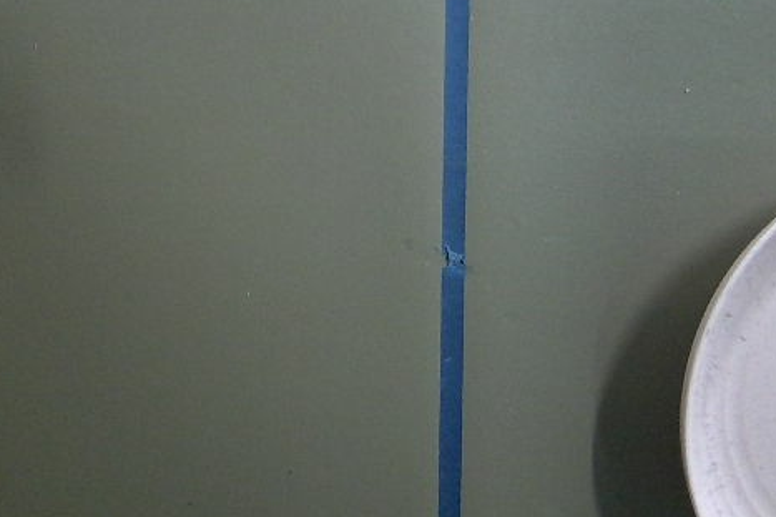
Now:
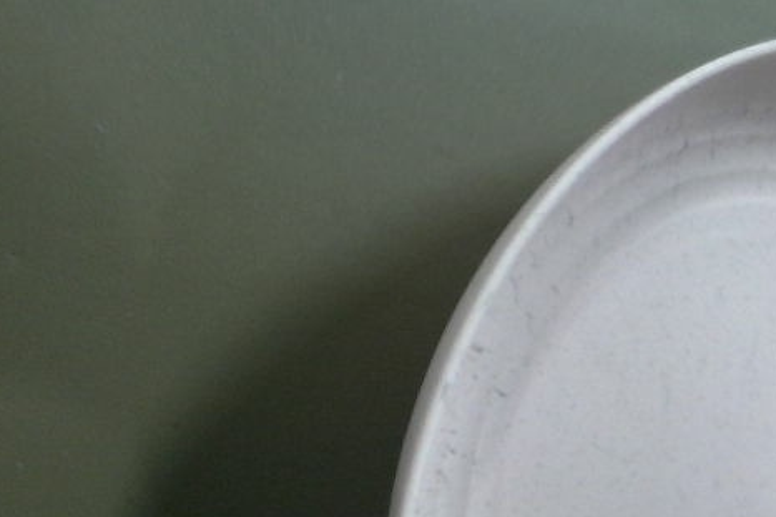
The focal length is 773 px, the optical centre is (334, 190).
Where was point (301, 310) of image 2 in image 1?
[668, 331]
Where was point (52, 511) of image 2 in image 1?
[538, 457]
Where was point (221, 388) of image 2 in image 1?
[626, 381]
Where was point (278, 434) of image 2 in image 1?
[661, 405]
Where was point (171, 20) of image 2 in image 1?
[579, 175]
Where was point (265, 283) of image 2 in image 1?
[645, 318]
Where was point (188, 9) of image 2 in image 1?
[588, 167]
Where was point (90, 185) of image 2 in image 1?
[543, 273]
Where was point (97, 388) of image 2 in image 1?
[557, 386]
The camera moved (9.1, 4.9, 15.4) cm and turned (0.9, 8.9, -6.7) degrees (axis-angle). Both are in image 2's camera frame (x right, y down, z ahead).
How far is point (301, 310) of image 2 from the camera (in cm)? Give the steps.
In image 1: (668, 331)
Lens distortion: small
With the camera's turn undone = (668, 331) rotated by (-0.9, -8.9, 6.7) degrees = (516, 366)
Parallax in x = 516 - 301 = 215 px
Pixels from centre = 516 - 334 = 182 px
Depth = (focal length * move right - pixels from centre * move ahead) / parallax = (773 * 9.1 - 182 * 15.4) / 215 = (7034.3 - 2802.8) / 215 = 4231.5 / 215 = 19.7 cm
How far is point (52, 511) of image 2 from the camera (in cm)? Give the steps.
In image 1: (538, 457)
Lens distortion: small
With the camera's turn undone = (538, 457) rotated by (-0.9, -8.9, 6.7) degrees = (382, 478)
Parallax in x = 382 - 52 = 330 px
Pixels from centre = 382 - 334 = 48 px
Depth = (focal length * move right - pixels from centre * move ahead) / parallax = (773 * 9.1 - 48 * 15.4) / 330 = (7034.3 - 739.2) / 330 = 6295.1 / 330 = 19.1 cm
